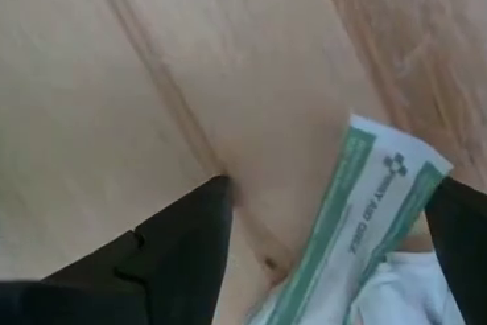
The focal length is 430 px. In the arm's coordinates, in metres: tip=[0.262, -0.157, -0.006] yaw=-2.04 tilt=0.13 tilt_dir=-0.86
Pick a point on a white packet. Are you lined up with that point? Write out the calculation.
White packet: pixel (391, 171)
Where the gripper would land: (326, 190)
Offset right in the image: about 0.012 m
Offset up in the image: about 0.009 m
Image right, in the arm's axes = (cos(yaw), sin(yaw)) = (cos(-2.04), sin(-2.04)) = (-0.452, -0.892)
Image up, in the arm's axes = (-sin(yaw), cos(yaw)) = (0.892, -0.452)
Move = offset right * image right + offset up * image up = 0.012 * (-0.452, -0.892) + 0.009 * (0.892, -0.452) = (0.003, -0.015) m
Target = tip + move = (0.262, -0.157) + (0.003, -0.015) = (0.265, -0.172) m
Length of the move = sqrt(0.003^2 + (-0.015)^2) = 0.015 m
Lined up (within 0.02 m)? 0.015 < 0.02, so yes
